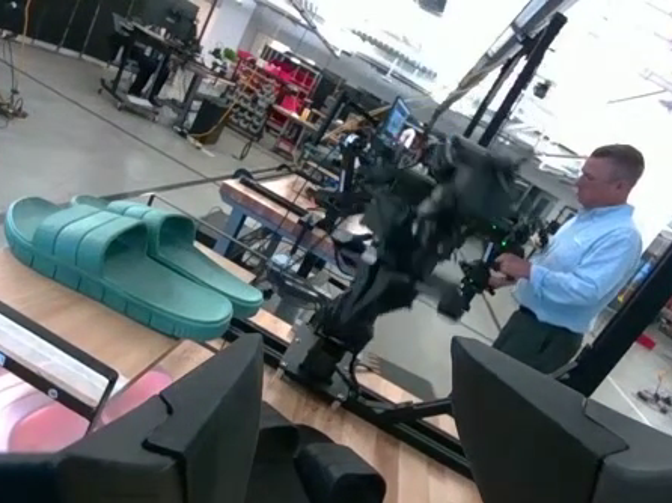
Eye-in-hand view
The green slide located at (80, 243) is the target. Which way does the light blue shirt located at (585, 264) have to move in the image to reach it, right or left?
left
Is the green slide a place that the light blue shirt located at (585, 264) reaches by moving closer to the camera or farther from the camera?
closer
